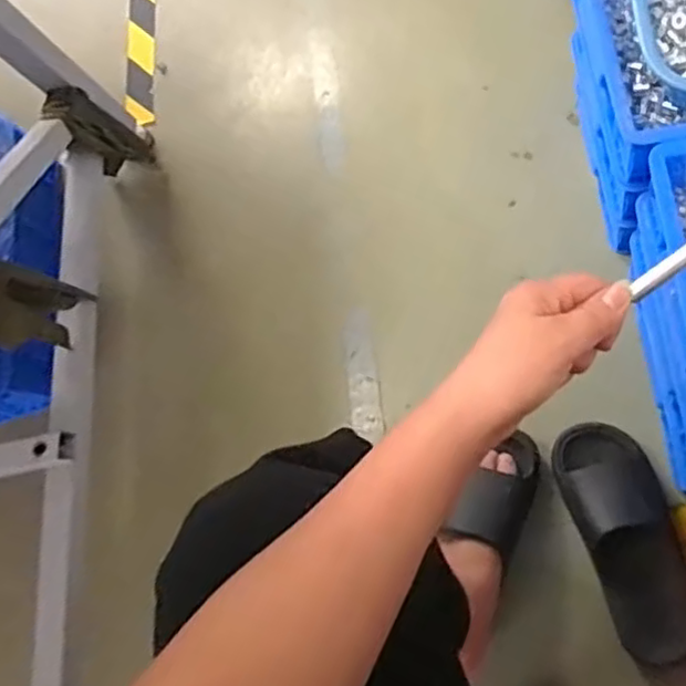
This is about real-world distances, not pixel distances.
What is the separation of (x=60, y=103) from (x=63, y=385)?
357 mm

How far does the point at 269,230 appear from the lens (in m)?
1.055

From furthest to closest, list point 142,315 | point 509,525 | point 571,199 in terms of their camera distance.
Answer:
point 142,315 > point 571,199 > point 509,525

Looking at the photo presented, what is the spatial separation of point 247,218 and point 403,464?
756 millimetres

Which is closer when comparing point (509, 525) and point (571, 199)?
point (509, 525)

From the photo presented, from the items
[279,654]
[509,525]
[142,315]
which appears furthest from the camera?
[142,315]

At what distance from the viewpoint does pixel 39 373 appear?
1013 millimetres

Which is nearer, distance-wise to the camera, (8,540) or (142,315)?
(142,315)

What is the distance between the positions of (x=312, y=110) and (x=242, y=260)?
25.6 cm

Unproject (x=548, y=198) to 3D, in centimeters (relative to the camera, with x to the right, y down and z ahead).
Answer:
(29.4, -20.9, 94.0)

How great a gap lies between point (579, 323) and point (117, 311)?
0.828 m

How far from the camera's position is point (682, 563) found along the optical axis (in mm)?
732

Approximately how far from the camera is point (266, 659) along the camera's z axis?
1.176 feet

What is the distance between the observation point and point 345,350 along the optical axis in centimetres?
96.3

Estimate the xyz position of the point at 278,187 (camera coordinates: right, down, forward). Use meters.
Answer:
(-0.088, -0.240, 1.063)

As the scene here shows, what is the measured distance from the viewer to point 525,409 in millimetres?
373

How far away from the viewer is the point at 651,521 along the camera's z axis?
744 millimetres

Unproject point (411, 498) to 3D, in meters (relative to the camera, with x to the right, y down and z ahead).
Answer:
(0.039, 0.075, 0.375)

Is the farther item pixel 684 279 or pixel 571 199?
pixel 571 199

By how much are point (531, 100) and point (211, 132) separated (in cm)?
49.9

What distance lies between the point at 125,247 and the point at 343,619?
0.845 m

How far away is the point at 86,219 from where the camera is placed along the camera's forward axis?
0.999 meters

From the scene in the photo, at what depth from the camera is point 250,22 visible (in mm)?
1159
